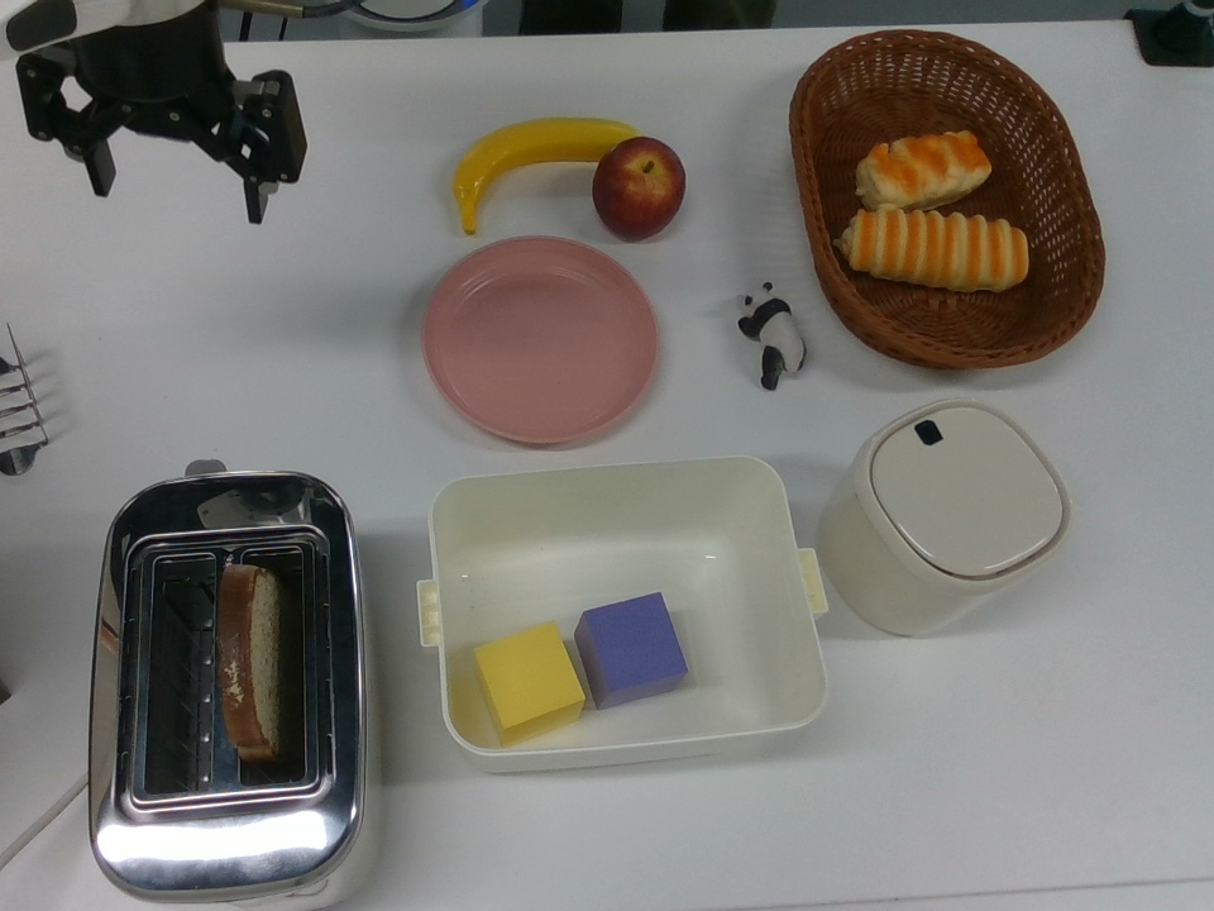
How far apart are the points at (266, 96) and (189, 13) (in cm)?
6.4
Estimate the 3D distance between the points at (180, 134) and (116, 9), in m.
0.119
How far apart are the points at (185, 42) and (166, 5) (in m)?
0.033
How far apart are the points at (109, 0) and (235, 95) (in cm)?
10.5
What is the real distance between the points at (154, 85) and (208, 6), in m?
0.046
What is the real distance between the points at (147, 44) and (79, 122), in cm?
12.6
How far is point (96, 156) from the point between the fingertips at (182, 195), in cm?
5.4
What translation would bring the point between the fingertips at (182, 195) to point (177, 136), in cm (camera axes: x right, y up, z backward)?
1.5, 1.8, 6.3
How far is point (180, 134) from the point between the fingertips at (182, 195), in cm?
6.8
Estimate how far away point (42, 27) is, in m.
0.496
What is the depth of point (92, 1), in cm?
49.7
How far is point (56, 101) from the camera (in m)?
0.639
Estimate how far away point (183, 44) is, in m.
0.546
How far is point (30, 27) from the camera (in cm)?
49.3
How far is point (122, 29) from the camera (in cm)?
53.0
